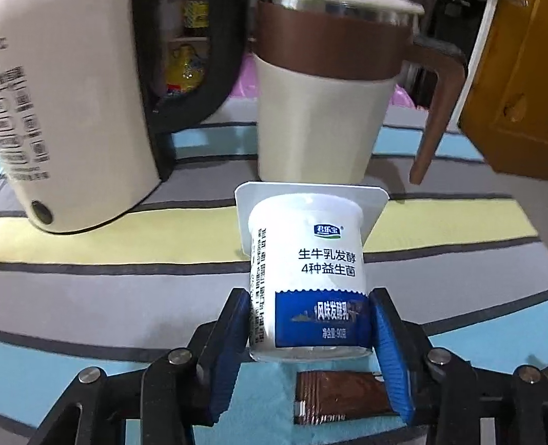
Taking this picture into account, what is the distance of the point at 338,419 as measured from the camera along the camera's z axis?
116 millimetres

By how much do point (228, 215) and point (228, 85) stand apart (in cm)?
8.2

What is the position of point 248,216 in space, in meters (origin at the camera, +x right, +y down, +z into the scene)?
(-0.011, -0.003, 0.133)

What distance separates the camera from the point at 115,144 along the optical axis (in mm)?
172

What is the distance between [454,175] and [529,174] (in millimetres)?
1339

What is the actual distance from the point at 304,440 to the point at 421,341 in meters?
0.074

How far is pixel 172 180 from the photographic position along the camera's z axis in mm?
226

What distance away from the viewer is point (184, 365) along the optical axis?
77 millimetres

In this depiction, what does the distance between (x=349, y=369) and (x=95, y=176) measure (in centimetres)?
17.9

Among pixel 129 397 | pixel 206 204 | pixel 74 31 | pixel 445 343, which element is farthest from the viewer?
pixel 206 204

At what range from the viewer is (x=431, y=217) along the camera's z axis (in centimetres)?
20.6

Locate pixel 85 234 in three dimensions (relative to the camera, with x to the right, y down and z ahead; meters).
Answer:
(-0.129, 0.009, 0.188)

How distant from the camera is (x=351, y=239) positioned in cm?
11.7

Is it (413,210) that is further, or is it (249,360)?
(413,210)

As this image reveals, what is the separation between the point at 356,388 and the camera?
0.402 ft

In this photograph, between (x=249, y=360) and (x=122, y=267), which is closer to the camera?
(x=249, y=360)

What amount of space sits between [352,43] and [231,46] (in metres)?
0.065

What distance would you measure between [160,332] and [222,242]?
0.217 ft

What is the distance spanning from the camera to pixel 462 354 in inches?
5.37

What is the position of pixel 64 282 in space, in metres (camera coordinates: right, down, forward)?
(-0.130, 0.037, 0.161)

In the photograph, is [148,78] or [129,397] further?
[148,78]

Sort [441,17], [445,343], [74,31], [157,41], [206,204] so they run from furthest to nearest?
[441,17]
[206,204]
[157,41]
[445,343]
[74,31]

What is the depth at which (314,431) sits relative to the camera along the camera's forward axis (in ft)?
0.379
